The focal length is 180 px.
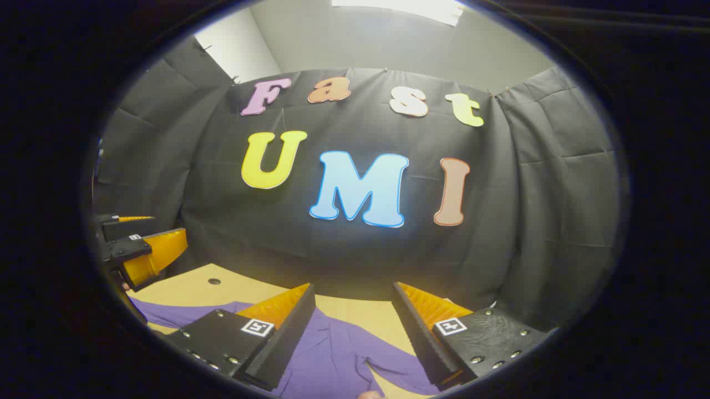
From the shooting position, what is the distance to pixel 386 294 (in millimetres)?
621

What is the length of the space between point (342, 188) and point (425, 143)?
0.40 meters

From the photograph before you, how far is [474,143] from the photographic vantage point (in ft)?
2.08

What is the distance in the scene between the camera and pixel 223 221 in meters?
0.65

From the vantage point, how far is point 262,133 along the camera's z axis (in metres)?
0.71

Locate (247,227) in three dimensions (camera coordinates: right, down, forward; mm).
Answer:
(-463, 112, 646)

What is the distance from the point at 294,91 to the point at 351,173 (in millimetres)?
669

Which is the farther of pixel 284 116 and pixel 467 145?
pixel 284 116

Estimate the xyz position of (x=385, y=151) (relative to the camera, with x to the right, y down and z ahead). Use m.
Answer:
(0.112, -0.233, 0.658)

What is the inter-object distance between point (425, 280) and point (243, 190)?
87.9 cm

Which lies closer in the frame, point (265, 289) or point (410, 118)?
point (265, 289)

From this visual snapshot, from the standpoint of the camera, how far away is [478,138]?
63.6 cm

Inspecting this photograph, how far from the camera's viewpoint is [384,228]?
622mm

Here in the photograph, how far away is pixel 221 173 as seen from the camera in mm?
675

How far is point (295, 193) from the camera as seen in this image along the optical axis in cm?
66.6

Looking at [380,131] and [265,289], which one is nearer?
[265,289]

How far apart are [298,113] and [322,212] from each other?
0.56 metres

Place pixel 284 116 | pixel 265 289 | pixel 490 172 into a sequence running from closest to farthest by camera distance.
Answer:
1. pixel 265 289
2. pixel 490 172
3. pixel 284 116

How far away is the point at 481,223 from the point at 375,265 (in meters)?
0.47

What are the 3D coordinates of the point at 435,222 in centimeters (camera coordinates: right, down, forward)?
(29.6, 7.7, 61.5)

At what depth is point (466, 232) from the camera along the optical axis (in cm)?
60.9

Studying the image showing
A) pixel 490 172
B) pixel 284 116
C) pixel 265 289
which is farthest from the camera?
pixel 284 116

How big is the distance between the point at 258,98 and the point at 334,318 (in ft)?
4.12
